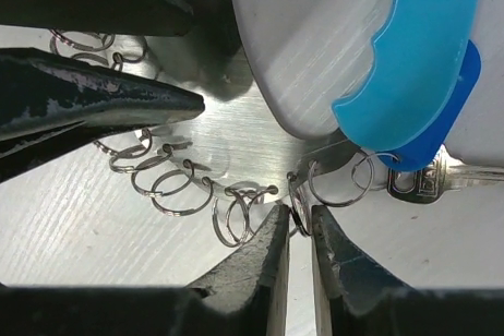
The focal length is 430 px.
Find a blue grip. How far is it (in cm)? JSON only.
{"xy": [426, 31], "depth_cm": 12.3}
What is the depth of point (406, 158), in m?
0.143
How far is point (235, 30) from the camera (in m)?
0.138
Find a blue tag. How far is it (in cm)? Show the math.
Location: (453, 118)
Endpoints: (396, 169), (481, 62)
Size in pixels = √((481 − 396)² + (169 − 62)²) = 137 px
True size ≈ 4.3 cm
Distance = focal length × true size ÷ size in pixels = 430 × 4.3 ÷ 137 = 13.5 cm
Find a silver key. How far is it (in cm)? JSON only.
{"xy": [480, 178], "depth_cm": 14.7}
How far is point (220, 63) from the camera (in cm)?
14.4
